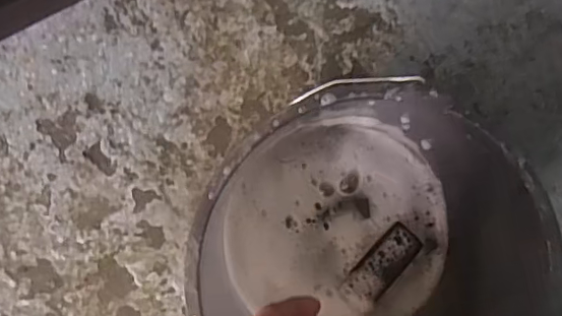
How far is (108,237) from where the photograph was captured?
722 mm

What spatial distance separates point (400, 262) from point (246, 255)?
0.595 feet

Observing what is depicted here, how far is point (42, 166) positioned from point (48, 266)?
0.13 metres

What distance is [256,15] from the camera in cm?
72.6

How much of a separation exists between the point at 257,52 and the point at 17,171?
1.091 ft

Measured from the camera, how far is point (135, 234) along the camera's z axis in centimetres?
72.4

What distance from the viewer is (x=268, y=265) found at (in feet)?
2.21

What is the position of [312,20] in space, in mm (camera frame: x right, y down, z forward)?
(40, -174, 729)

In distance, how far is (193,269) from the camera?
0.45 m

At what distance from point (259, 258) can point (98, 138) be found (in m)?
0.25

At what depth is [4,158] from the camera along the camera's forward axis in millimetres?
711

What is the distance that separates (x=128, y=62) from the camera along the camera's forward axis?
2.347ft

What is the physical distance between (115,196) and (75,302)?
0.14 metres

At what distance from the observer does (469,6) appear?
2.425 ft

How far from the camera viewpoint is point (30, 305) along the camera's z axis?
717mm

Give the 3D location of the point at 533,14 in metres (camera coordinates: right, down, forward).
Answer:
(0.325, -0.185, 0.743)

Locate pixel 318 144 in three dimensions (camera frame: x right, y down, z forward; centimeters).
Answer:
(4.5, -1.6, 68.6)

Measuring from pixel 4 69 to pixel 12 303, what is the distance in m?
0.29
